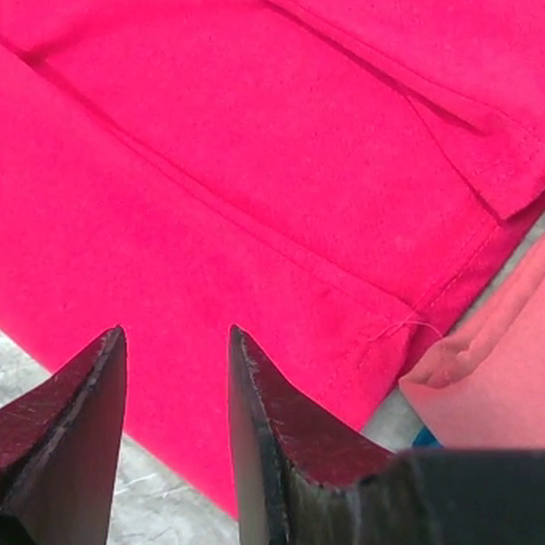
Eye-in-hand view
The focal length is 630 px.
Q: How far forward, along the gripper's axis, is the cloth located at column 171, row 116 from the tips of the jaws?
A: 13.2 cm more.
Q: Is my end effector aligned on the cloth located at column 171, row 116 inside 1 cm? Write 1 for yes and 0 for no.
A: 0
